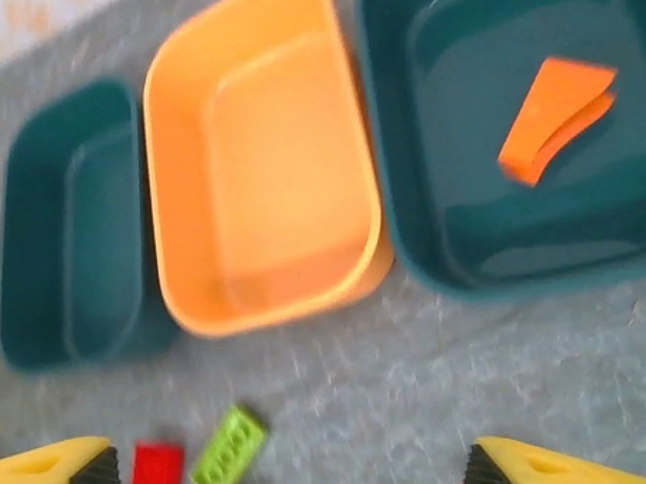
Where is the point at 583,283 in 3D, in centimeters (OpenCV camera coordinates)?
(11.9, 1.9, 26.3)

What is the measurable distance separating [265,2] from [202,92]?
0.309ft

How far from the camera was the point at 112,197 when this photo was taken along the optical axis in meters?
0.512

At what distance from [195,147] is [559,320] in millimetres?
298

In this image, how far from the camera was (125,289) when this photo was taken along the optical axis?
0.478 m

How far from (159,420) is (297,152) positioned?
0.238 meters

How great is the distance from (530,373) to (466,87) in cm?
18.9

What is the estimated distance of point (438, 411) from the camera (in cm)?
34.2

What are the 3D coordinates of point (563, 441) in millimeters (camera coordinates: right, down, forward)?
(131, 109, 310)

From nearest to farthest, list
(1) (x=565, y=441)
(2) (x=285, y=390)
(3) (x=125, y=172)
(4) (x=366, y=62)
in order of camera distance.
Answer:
(1) (x=565, y=441) → (4) (x=366, y=62) → (2) (x=285, y=390) → (3) (x=125, y=172)

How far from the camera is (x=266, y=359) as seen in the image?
404 millimetres

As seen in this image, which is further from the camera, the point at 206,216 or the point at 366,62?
the point at 206,216

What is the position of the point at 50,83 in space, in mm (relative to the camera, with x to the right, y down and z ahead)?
(-303, -177, 604)

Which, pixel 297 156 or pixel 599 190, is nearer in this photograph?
pixel 599 190

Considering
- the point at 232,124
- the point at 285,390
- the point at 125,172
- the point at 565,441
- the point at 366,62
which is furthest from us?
the point at 125,172

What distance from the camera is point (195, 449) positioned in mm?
412

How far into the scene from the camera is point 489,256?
34.9 centimetres

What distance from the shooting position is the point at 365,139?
333mm

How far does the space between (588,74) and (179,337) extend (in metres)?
0.336

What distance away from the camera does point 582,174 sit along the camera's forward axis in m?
0.335

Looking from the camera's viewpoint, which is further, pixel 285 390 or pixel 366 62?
pixel 285 390

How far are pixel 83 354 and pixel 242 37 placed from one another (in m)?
0.304

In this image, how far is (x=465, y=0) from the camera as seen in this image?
39.5 cm
